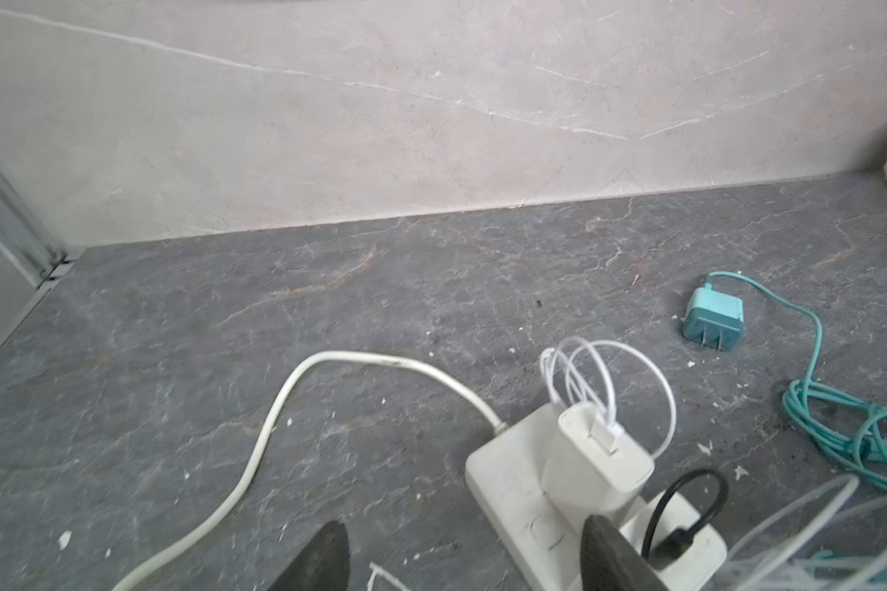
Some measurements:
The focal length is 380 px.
how far do the fingers have to go forward to get to the power strip at [541, 539]
Roughly is fine.
=> About 8cm
the depth at the teal plug at [713, 317]? Roughly is fine.
=> About 33cm
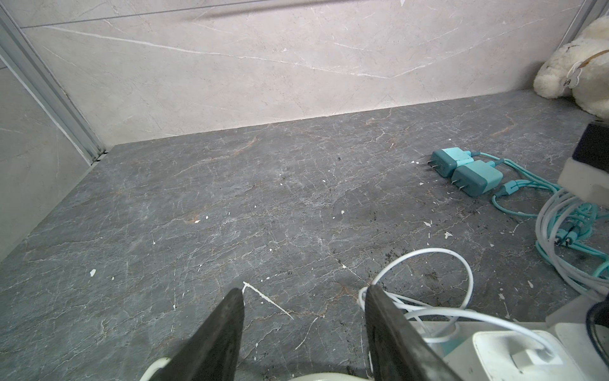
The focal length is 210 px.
how far do the fingers have to go forward to get to the teal plug at [476, 176]
Roughly is fine.
=> About 21cm
